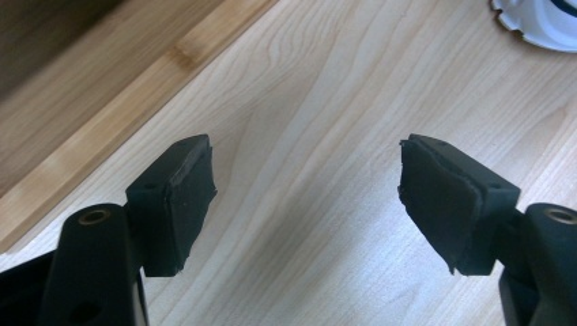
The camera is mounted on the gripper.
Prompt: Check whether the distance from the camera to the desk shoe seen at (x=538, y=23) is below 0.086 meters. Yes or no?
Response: No.

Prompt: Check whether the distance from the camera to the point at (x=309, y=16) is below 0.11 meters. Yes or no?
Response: No.

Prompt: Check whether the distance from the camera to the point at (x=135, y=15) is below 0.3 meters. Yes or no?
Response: Yes.

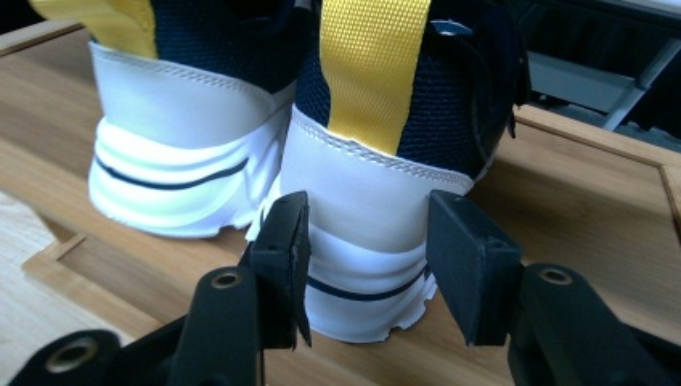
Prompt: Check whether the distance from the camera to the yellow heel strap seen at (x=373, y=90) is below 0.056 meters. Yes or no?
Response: No.

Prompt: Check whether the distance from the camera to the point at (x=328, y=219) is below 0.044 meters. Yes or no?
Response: No.

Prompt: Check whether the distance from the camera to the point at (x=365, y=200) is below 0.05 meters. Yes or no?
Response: No.

